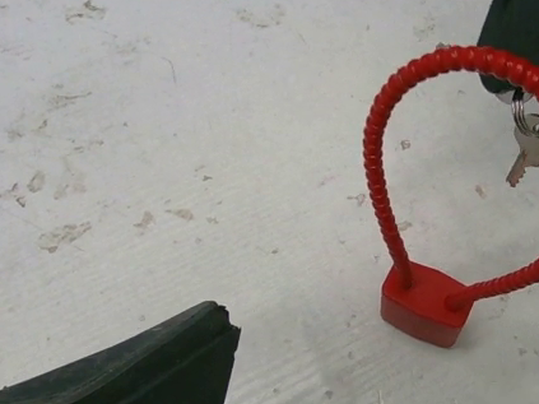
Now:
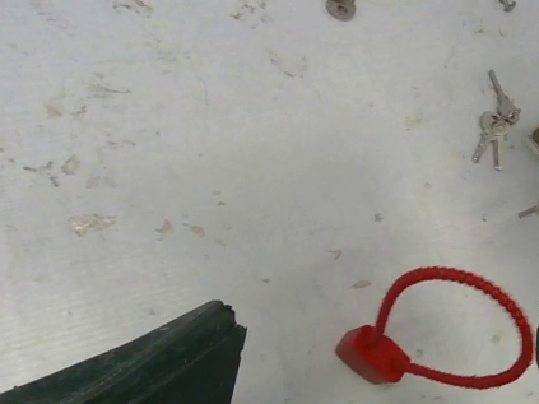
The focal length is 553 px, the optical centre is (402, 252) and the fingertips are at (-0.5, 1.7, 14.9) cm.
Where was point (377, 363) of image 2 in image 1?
[425, 306]
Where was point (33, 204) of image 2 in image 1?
[1, 231]
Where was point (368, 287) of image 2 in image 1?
[409, 229]
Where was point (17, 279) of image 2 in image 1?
out of view
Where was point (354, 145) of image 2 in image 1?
[356, 75]
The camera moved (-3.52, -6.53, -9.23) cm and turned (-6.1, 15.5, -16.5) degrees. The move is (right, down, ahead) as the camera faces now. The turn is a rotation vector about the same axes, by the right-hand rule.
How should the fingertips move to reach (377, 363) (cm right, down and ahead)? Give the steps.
Same point in image 1: (425, 306)
Lens distortion: small
With the camera's turn undone = (425, 306) rotated by (6.1, -15.5, 16.5) degrees = (267, 231)
Shift in y = 231 - 363 = -132 px
Pixels from centre = 231 - 252 = -21 px
Depth = (focal length * move down - pixels from centre * move ahead) / shift = (553 * (-6.53) - (-21) * (-9.23)) / (-132) = (-3611.09 - 193.83) / (-132) = -3804.92 / (-132) = 28.8 cm
Right of the camera = (x - centre x) * depth / focal length = (377 - 402) * 28.8 / 553 = -1.3 cm
Down from the camera = (y - centre y) * depth / focal length = (363 - 252) * 28.8 / 553 = 5.8 cm
From the fingertips = (right, down, depth) - fingertips = (-1.3, 5.8, 28.8) - (-0.5, 1.7, 14.9) = (-0.8, 4.1, 13.9) cm
Between the fingers? no
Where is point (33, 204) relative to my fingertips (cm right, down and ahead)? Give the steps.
Same point in image 1: (1, 231)
Lens distortion: small
With the camera's turn undone = (1, 231) rotated by (6.1, -15.5, 16.5) degrees = (-262, -20)
Shift in x = -262 - 33 = -295 px
Pixels from centre = -262 - 402 = -664 px
Depth = (focal length * move right - pixels from centre * move ahead) / shift = (553 * (-3.52) - (-664) * (-9.23)) / (-295) = (-1946.56 - 6128.72) / (-295) = -8075.28 / (-295) = 27.4 cm
Right of the camera: about -18.5 cm
Down from the camera: about -2.4 cm
From the fingertips = (right, down, depth) - fingertips = (-18.5, -2.4, 27.4) - (-0.5, 1.7, 14.9) = (-18.0, -4.1, 12.5) cm
Between the fingers? no
